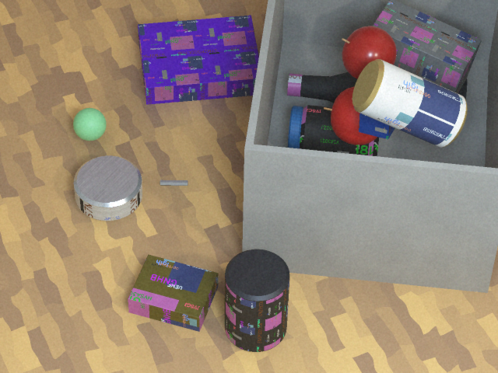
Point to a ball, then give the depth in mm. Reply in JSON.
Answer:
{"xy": [89, 124], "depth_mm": 2142}

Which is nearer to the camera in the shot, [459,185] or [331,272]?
[459,185]

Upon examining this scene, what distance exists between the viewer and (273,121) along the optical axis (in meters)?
2.197

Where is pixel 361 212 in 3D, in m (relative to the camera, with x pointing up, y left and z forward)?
(-0.030, -0.130, 1.938)

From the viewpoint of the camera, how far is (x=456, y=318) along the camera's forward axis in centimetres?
200.1

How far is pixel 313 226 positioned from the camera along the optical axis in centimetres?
196.8

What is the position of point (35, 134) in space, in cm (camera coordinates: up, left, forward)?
(6.8, 27.8, 218.0)

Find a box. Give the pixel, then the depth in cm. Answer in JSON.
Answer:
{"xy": [429, 46], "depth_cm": 209.3}

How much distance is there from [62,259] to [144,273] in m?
0.114

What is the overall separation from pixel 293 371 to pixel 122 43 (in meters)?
0.579

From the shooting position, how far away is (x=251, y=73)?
86.99 inches

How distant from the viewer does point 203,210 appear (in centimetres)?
210.2

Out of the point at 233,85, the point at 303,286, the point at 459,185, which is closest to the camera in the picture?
the point at 459,185

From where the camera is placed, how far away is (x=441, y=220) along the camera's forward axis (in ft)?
6.336

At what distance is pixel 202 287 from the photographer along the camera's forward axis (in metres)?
1.988

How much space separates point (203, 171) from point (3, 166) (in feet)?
0.841

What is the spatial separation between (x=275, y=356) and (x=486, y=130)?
44.7 cm

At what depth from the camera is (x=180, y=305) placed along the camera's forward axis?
1.971 metres

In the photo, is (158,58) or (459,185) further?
(158,58)
